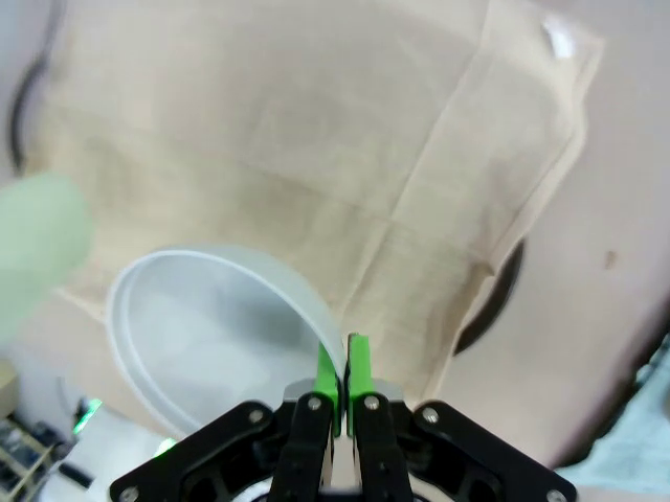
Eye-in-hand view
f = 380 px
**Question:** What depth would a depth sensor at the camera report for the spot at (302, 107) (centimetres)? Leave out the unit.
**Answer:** 23.4

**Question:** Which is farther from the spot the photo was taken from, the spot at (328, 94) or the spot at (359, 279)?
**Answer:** spot at (359, 279)

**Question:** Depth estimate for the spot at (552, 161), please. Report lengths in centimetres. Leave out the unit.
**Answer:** 20.7

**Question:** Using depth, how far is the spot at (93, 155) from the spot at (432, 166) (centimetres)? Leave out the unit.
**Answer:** 26.3

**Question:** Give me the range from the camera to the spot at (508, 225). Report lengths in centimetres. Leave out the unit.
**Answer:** 22.9

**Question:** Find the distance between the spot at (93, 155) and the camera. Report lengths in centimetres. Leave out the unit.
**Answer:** 25.7

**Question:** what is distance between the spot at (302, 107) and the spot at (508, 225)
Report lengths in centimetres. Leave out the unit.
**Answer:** 15.4

